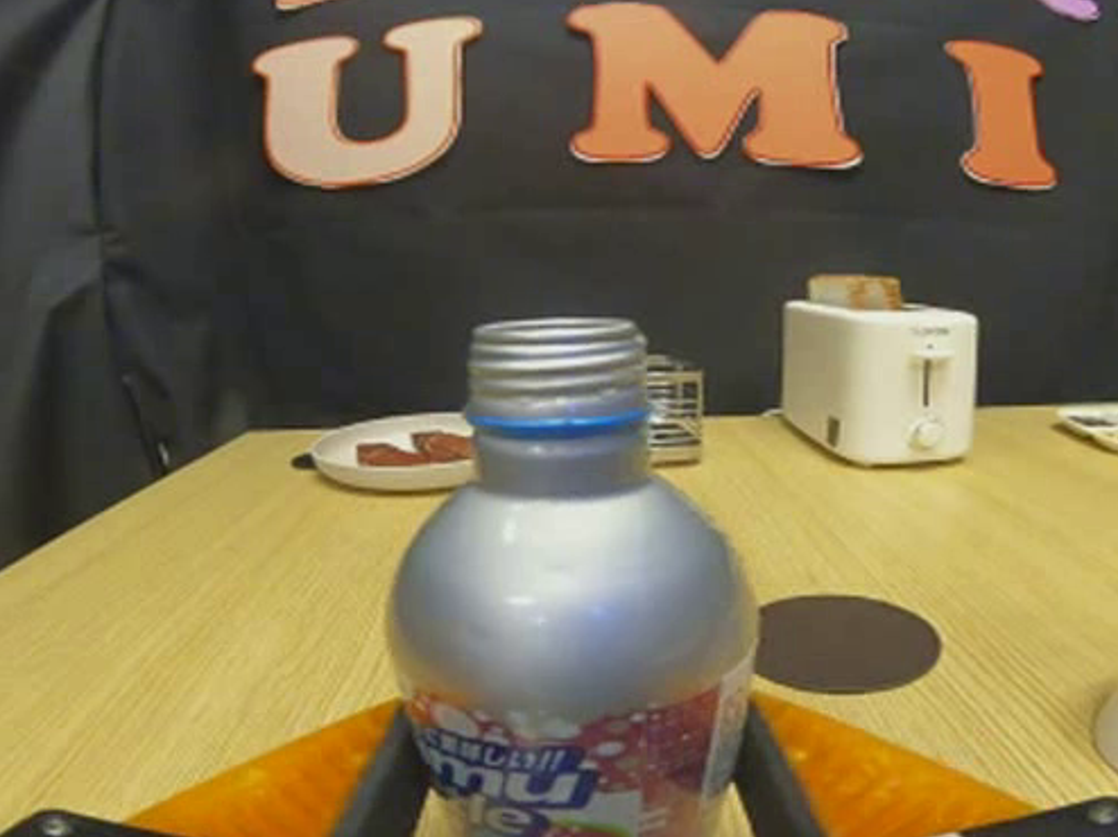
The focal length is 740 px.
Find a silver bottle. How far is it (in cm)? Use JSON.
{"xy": [573, 670], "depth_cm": 10.5}
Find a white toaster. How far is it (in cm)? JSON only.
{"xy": [879, 381], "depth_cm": 52.1}
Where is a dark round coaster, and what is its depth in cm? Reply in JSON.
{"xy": [847, 643], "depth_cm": 27.0}
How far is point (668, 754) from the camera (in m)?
0.113
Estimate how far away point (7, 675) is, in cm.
25.9
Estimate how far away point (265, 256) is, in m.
0.775
